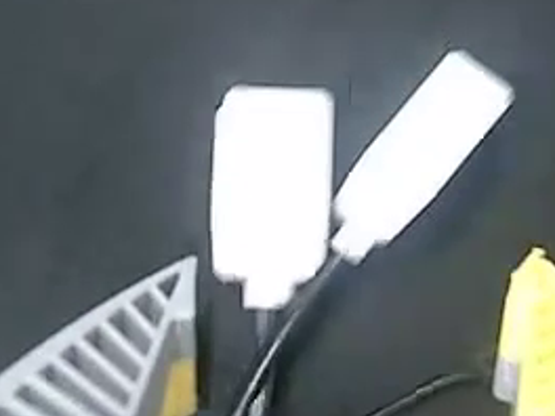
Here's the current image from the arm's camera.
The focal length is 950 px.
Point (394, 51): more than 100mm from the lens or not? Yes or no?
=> Yes.
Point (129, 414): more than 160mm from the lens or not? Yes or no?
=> No.
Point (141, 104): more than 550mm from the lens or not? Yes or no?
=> No.
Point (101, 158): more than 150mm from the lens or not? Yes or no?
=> Yes.
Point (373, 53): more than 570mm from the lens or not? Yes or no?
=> No.
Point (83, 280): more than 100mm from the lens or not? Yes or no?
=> Yes.
